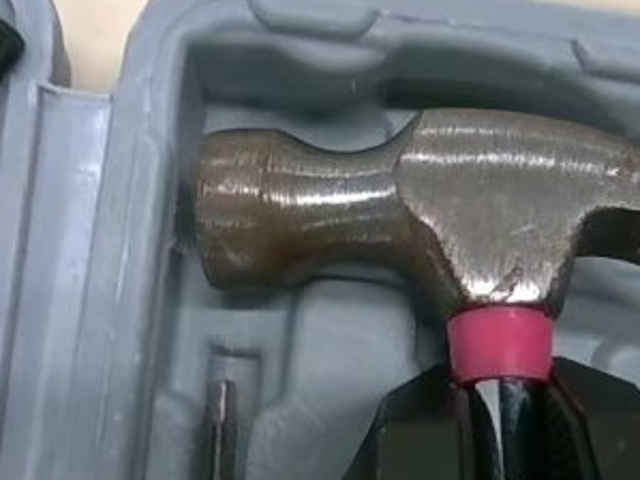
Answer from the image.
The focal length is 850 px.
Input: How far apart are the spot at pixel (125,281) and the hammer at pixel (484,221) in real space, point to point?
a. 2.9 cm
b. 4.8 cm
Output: b
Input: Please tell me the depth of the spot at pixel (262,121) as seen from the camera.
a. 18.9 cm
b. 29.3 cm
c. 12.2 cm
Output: c
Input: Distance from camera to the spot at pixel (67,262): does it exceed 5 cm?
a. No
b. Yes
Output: b
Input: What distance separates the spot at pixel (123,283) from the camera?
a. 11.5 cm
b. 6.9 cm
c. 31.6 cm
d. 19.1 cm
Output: a
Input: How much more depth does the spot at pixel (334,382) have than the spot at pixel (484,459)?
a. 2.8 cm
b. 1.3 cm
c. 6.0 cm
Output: a
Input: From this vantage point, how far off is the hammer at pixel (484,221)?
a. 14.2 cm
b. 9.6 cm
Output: b
